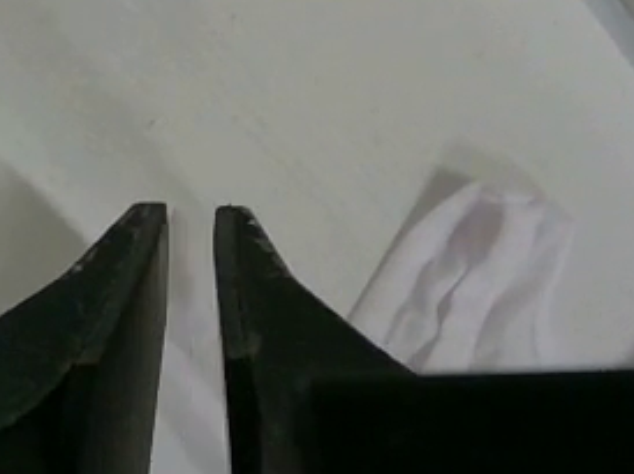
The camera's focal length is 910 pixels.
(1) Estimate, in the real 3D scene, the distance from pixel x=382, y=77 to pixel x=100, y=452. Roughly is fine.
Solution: around 21 centimetres
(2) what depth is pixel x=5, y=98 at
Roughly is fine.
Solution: around 20 centimetres
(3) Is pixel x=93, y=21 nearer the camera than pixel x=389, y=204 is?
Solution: yes
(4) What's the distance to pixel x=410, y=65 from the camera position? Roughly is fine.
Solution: around 28 centimetres
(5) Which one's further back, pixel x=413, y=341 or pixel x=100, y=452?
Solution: pixel x=413, y=341
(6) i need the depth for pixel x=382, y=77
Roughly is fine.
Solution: around 28 centimetres
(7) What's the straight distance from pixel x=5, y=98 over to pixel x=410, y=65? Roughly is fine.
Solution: around 13 centimetres
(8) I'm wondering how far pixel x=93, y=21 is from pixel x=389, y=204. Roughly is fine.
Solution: around 11 centimetres
